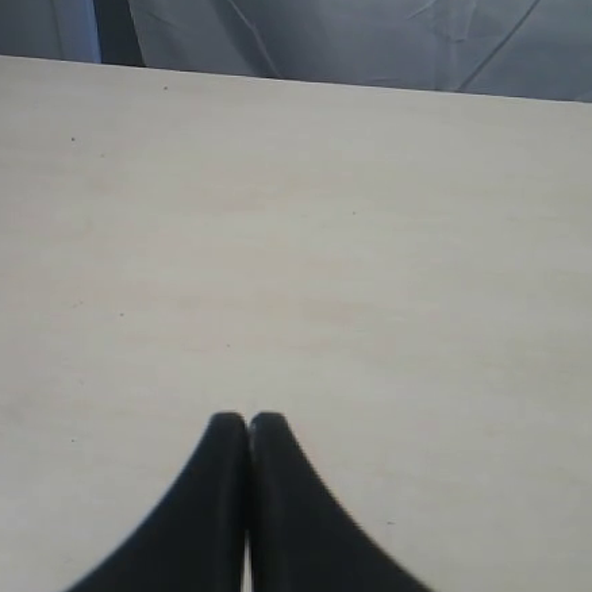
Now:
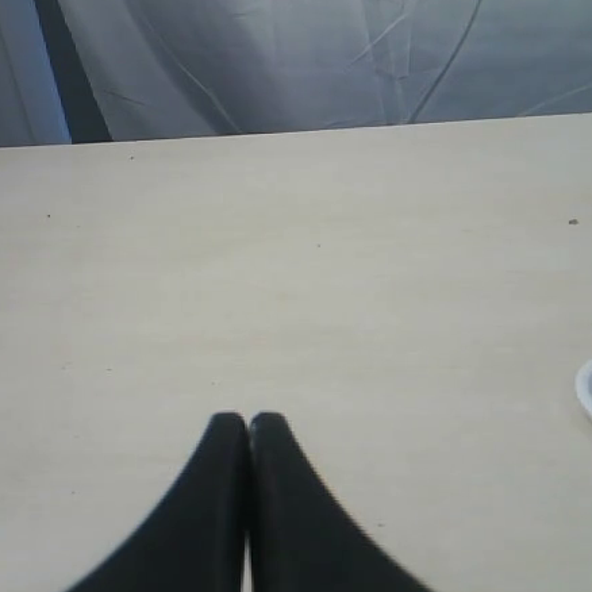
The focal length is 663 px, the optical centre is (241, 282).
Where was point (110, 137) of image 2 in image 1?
[142, 61]
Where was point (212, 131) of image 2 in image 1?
[250, 71]
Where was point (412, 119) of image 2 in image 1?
[462, 88]
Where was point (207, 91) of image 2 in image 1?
[251, 26]
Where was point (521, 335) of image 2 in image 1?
[557, 341]
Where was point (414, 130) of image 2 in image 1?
[467, 100]
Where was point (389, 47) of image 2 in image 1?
[452, 6]
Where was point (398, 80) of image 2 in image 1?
[455, 43]
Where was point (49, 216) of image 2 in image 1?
[73, 140]
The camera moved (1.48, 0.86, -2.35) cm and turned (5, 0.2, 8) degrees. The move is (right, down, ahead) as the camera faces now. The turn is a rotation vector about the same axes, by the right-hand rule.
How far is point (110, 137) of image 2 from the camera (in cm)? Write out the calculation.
Same point in image 1: (142, 61)
Lens distortion: small
With the camera's turn undone = (142, 61) rotated by (-5, -0.2, -8) degrees = (117, 139)
Shift in x = 117 - 110 = 7 px, too small to triangulate
Depth by eye: about 99.3 cm
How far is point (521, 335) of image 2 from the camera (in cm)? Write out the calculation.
Same point in image 1: (557, 341)
Lens distortion: small
With the camera's turn undone = (557, 341) rotated by (-5, -0.2, -8) degrees = (566, 355)
Shift in x = 566 - 521 = 45 px
Pixels from centre = 566 - 241 = 325 px
Depth = (focal length * move right - pixels from centre * move ahead) / shift = (663 * 1.48 - 325 * (-2.35)) / 45 = (981.24 - (-763.75)) / 45 = 1744.99 / 45 = 38.8 cm
